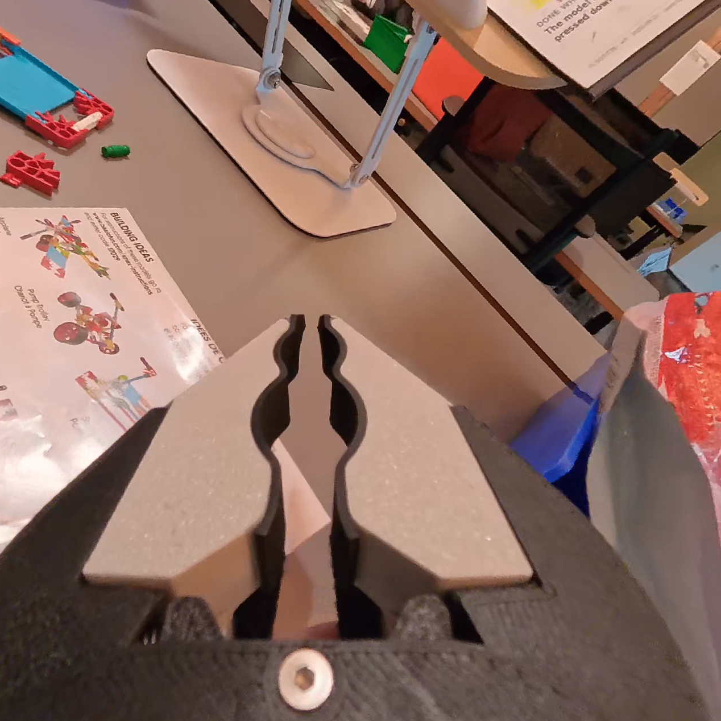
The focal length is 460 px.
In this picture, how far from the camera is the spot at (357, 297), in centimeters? Approx. 33.8 cm.
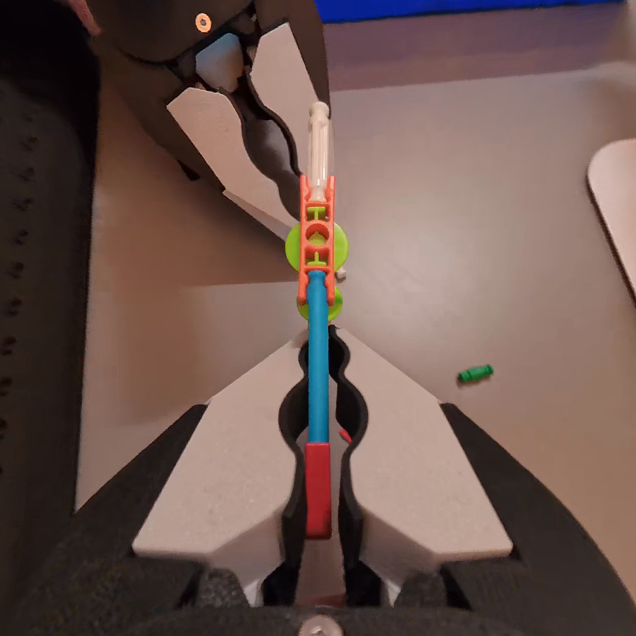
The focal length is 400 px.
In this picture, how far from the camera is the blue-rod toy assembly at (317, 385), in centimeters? Approx. 10.2 cm.
